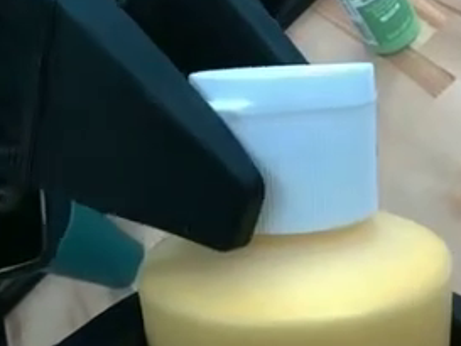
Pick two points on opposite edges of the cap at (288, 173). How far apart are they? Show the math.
True size ≈ 2.3 cm
Edge pixels: (281, 67), (292, 233)
Apparent size = √((292 - 281)² + (233 - 67)²) = 166 px
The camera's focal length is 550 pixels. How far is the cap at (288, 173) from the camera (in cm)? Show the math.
Depth = focal length · true size / apparent size = 550 · 2.3 / 166 = 7.6 cm
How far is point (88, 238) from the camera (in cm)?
50.1
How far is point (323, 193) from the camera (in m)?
0.08
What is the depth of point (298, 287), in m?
0.07
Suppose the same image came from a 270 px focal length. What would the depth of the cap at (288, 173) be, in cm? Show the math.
Depth = focal length · true size / apparent size = 270 · 2.3 / 166 = 3.7 cm
